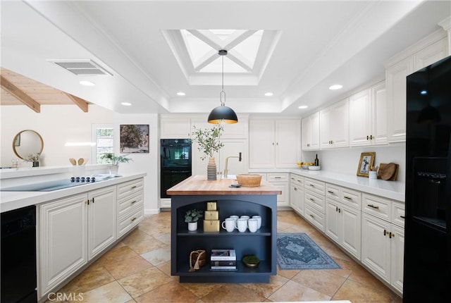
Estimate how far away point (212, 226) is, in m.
2.039
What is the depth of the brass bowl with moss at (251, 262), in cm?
209.0
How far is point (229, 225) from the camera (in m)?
2.029
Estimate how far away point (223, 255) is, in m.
2.066
